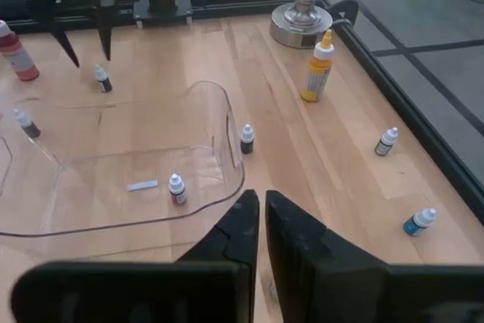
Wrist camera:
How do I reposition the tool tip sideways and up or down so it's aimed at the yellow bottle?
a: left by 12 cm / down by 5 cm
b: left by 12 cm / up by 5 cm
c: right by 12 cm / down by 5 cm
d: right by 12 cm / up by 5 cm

d: right by 12 cm / up by 5 cm

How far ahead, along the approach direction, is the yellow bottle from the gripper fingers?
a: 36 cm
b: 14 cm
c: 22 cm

a: 36 cm

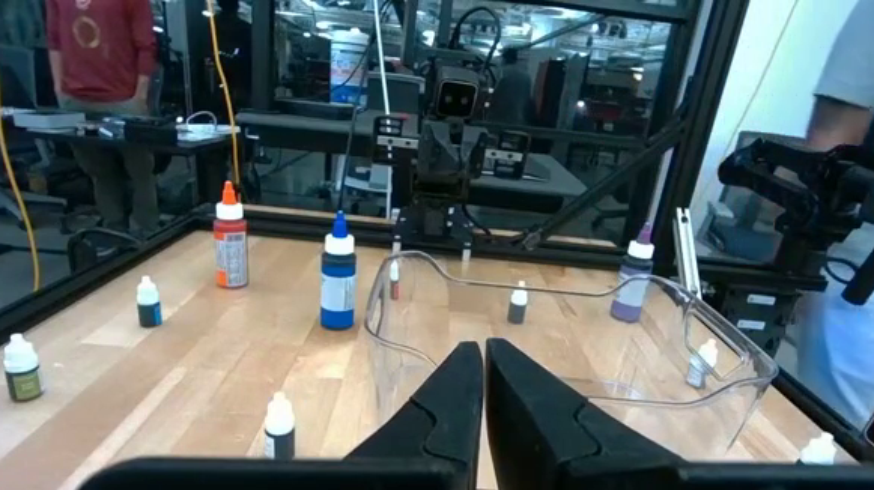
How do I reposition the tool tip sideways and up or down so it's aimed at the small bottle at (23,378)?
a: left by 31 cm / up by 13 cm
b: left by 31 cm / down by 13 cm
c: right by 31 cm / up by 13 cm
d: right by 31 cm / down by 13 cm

b: left by 31 cm / down by 13 cm

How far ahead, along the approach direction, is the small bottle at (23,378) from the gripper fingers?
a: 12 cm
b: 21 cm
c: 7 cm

b: 21 cm

